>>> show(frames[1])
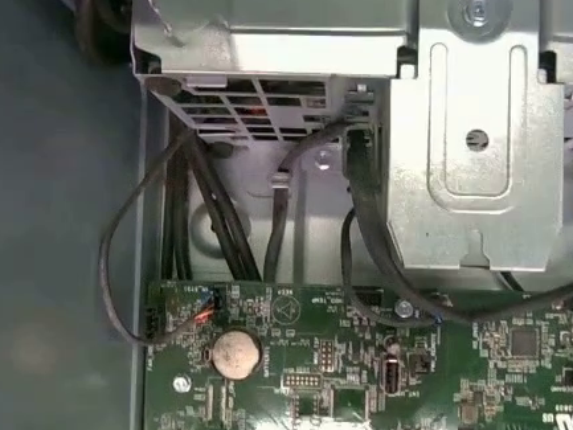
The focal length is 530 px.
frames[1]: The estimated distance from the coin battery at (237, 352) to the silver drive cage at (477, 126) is 133 millimeters.
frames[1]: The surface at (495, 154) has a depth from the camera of 141 millimeters.
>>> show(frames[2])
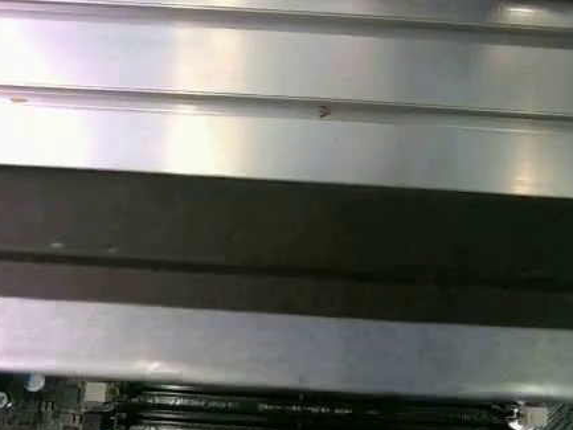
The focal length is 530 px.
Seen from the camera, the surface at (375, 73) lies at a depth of 236 millimeters.
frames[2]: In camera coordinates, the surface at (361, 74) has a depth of 236 millimeters.
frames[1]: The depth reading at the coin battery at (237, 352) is 218 millimeters.
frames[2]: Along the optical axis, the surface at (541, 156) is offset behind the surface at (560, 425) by 45 millimeters.
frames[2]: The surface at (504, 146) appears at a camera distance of 228 millimeters.
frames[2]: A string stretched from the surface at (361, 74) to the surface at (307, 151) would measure 42 millimeters.
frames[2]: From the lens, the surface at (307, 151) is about 234 millimeters away.
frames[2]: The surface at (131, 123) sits 240 millimeters from the camera.
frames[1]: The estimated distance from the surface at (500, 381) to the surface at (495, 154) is 118 millimeters.
